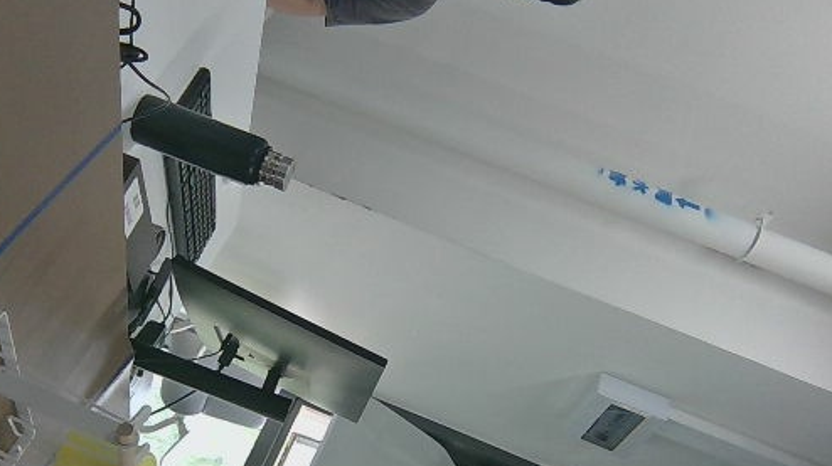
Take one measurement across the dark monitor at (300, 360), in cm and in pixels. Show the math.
True span ~ 32.6 cm
Opposite edges: (180, 301), (372, 395)
Span in the image = sqrt((372 - 180)**2 + (395 - 301)**2) = 214 px
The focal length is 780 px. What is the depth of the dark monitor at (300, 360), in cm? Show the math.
Depth = focal length * true span / span in the image = 780 * 32.6 / 214 = 118.8 cm
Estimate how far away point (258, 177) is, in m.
1.081
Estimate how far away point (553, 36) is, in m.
2.557
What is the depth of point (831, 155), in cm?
251.3
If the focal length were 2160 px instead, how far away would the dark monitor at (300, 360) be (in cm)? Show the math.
Depth = focal length * true span / span in the image = 2160 * 32.6 / 214 = 329.0 cm
